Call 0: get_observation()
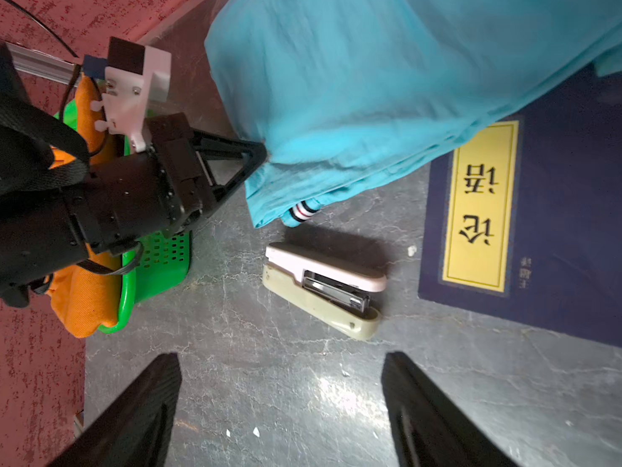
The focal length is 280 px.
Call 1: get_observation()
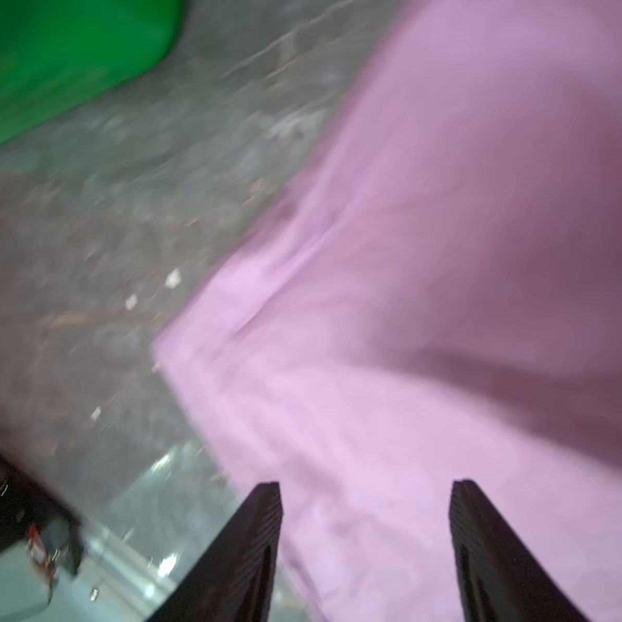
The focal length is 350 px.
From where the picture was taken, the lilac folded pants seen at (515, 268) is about 4.8 inches away.
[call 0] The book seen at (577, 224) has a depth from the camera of 5.8 inches.
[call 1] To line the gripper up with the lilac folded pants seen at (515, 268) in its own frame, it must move 1.7 inches up.
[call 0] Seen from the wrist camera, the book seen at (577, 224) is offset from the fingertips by 6.2 inches to the right.
